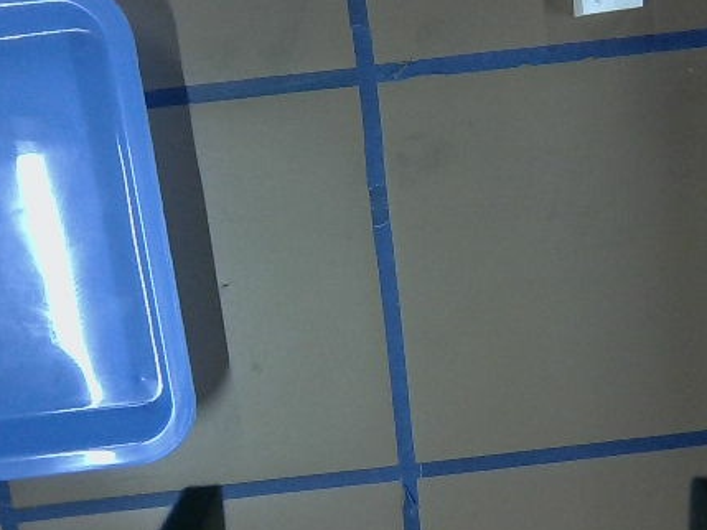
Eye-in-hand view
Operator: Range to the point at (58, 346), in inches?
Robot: 18.0 in.
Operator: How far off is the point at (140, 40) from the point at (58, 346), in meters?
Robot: 0.182 m.
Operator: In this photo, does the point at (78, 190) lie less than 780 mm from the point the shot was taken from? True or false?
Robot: True.
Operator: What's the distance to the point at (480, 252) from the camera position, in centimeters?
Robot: 43.8 cm.
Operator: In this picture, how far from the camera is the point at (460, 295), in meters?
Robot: 0.445 m.
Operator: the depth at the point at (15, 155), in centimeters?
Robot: 42.8 cm.
